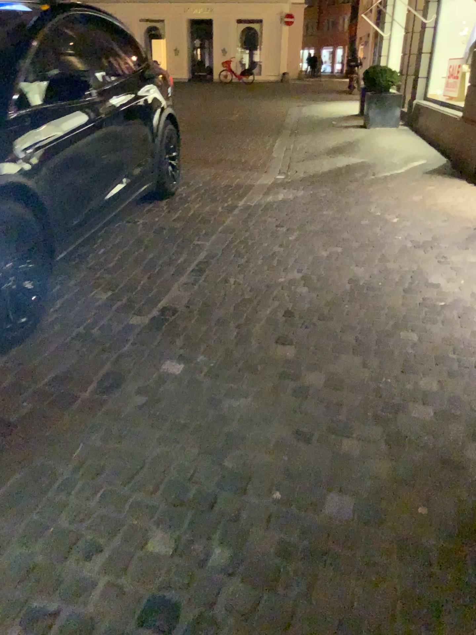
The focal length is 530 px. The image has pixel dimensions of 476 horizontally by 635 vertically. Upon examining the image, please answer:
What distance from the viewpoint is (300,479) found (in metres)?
1.84

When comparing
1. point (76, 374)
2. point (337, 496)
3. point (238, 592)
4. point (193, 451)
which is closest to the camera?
point (238, 592)

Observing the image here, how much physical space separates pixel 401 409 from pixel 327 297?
113 centimetres

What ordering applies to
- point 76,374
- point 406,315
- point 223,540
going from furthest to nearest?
point 406,315 → point 76,374 → point 223,540

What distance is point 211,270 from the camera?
357 centimetres

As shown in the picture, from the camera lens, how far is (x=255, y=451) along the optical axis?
1.97 meters

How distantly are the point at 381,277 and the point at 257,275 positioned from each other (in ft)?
2.72

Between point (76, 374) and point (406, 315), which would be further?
point (406, 315)

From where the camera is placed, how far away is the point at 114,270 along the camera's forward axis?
350cm

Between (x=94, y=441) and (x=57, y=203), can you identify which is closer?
(x=94, y=441)

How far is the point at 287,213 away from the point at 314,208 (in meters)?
0.33

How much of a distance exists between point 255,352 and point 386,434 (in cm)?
80

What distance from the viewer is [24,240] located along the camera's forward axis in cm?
262

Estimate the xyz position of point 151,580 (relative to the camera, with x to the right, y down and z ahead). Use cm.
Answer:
(-24, 76, 148)

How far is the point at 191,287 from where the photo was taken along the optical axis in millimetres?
3295

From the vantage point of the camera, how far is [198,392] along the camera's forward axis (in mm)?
2311

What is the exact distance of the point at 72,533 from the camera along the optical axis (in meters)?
1.62

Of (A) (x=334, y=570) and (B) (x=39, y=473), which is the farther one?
(B) (x=39, y=473)

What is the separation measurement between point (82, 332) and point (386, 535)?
1.80 m

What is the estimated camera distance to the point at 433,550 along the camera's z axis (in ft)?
5.17

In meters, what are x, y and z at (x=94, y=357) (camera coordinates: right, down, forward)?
(-0.69, 0.23, 2.54)

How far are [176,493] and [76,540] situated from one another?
34 cm

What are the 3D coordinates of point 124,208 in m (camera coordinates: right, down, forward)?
(-0.98, -0.88, 4.54)
